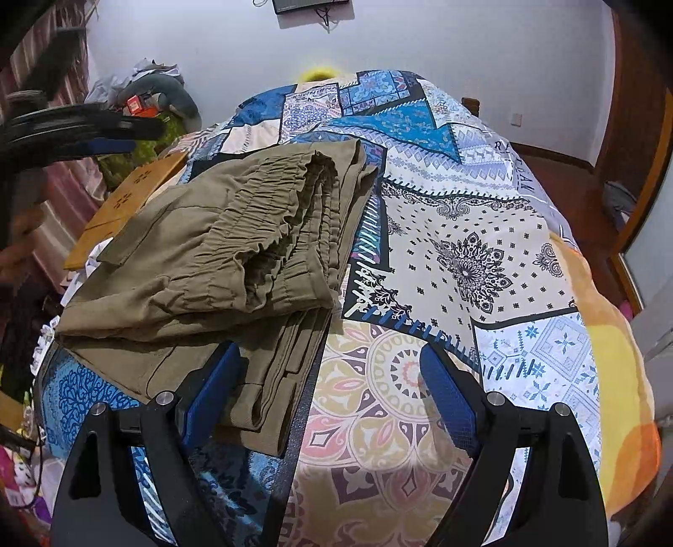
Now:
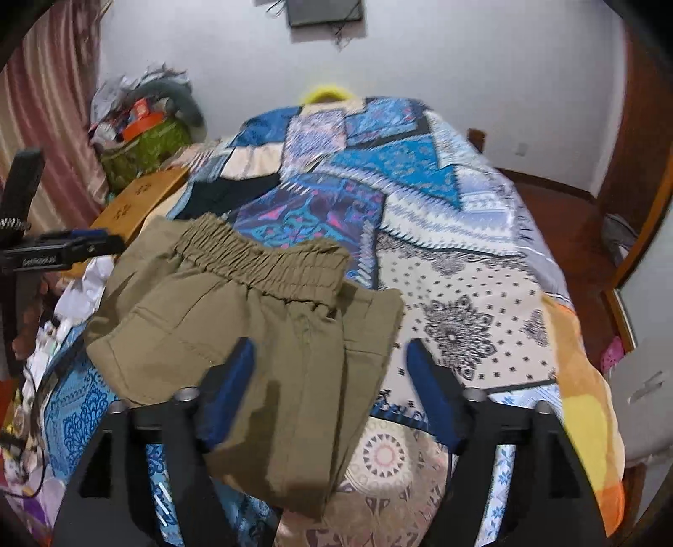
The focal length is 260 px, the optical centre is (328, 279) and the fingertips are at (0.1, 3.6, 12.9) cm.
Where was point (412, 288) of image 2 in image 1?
[420, 226]
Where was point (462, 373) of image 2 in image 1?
[481, 306]
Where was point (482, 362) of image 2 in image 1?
[499, 295]
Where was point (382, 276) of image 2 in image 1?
[389, 214]
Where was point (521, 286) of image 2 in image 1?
[528, 222]
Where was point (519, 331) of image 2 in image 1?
[531, 263]
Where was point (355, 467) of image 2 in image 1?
[384, 386]
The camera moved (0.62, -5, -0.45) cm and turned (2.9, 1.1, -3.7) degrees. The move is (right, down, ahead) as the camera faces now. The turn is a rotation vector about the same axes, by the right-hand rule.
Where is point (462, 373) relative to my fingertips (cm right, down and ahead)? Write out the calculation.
Match in image 1: (481, 306)
Lens distortion: too large to triangulate
Depth by eye ≈ 23.7 cm
Right of the camera ≈ 14.2 cm
Down from the camera ≈ 9.9 cm
Offset = (right, down, depth) − fingertips = (14.2, 9.9, 23.7) − (0.1, 3.6, 12.9) = (14.1, 6.3, 10.8) cm
Would the fingertips close on that exact spot? no
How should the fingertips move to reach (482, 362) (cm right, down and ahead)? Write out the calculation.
Match in image 1: (499, 295)
Lens distortion: too large to triangulate
Depth by eye ≈ 23.4 cm
Right of the camera ≈ 16.6 cm
Down from the camera ≈ 9.0 cm
Offset = (right, down, depth) − fingertips = (16.6, 9.0, 23.4) − (0.1, 3.6, 12.9) = (16.5, 5.4, 10.5) cm
Would the fingertips close on that exact spot? no
